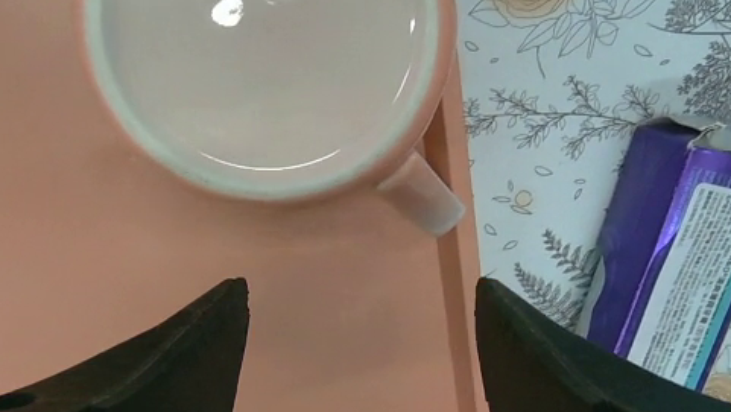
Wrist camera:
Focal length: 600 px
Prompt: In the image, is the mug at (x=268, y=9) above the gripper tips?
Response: Yes.

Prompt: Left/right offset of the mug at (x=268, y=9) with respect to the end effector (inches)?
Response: 0.7 in left.

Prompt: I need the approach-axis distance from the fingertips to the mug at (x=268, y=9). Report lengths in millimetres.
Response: 25 mm in the pointing direction.

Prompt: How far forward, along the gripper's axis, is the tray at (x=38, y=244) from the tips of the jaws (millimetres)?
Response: Approximately 51 mm.

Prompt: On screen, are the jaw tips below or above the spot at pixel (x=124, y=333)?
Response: In the image, the jaw tips are above the spot at pixel (x=124, y=333).

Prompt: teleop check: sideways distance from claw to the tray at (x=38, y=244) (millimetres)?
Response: 120 mm left or so.

